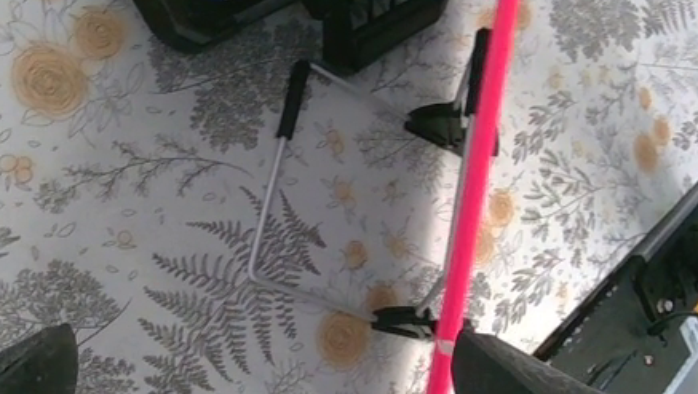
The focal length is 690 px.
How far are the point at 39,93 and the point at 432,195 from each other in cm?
28.4

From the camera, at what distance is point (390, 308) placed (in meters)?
0.472

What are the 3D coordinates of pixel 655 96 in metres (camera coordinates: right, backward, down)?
(0.302, -0.731, -0.098)

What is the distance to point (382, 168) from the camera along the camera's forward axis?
49.4cm

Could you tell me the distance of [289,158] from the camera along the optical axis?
17.61 inches

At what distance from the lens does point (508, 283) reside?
0.557 meters

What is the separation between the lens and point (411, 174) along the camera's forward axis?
20.09 inches

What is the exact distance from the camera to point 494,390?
12.4cm

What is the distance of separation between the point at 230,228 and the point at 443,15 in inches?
9.48

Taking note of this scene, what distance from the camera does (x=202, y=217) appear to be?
402 mm

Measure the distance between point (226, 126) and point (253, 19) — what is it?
6.5 centimetres

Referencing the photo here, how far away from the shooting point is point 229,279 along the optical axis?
1.332 feet

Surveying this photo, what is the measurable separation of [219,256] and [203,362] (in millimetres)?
64

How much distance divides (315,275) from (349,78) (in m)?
0.141

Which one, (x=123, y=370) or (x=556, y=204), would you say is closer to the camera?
(x=123, y=370)

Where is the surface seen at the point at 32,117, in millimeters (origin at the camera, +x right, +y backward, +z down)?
(-167, -351, -42)

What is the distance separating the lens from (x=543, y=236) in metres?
0.591

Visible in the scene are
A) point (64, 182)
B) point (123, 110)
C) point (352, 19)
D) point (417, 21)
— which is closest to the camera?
point (64, 182)

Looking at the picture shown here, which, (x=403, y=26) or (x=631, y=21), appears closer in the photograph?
(x=403, y=26)

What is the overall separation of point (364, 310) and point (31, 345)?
35.6cm

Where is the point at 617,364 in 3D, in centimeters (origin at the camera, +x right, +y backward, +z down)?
(23.6, -62.4, 15.0)

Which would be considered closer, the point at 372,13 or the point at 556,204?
the point at 372,13

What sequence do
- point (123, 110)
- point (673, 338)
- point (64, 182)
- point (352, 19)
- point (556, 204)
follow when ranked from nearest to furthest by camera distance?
point (64, 182) → point (123, 110) → point (352, 19) → point (556, 204) → point (673, 338)
